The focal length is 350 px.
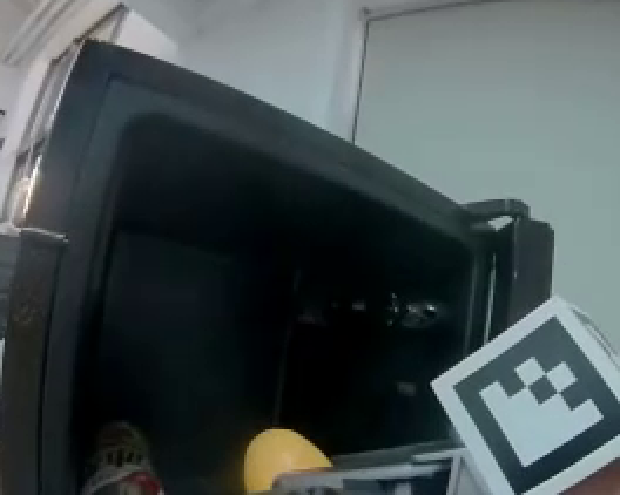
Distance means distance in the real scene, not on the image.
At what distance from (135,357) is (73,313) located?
33.7 cm

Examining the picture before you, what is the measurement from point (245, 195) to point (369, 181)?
0.100 m

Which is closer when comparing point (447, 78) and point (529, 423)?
point (529, 423)

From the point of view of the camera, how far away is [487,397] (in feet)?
0.395

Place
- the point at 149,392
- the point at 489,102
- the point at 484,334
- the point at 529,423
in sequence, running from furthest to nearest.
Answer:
the point at 489,102 → the point at 149,392 → the point at 484,334 → the point at 529,423

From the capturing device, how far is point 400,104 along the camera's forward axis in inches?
66.60

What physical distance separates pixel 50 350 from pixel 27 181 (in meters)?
5.836

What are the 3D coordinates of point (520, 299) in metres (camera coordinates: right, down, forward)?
(0.197, 0.043, 0.304)

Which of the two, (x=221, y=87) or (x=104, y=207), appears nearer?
(x=104, y=207)

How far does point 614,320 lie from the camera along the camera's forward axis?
1038mm

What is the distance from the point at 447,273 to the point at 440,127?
1.409 metres

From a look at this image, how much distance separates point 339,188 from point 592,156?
1497 mm

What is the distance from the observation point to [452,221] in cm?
32.3

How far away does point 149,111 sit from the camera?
18.3cm

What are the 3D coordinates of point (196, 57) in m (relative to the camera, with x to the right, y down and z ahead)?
(-0.744, -1.292, 2.263)

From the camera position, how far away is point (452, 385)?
0.430 ft

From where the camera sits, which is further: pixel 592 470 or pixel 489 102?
pixel 489 102

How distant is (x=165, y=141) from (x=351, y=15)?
2.041m

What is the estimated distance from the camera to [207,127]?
0.203 m

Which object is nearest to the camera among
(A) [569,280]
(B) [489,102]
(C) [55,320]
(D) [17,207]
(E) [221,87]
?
(C) [55,320]

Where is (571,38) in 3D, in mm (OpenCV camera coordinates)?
(1183, -1015, 1364)

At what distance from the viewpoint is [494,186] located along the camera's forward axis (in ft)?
4.532

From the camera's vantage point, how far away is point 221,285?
0.524m
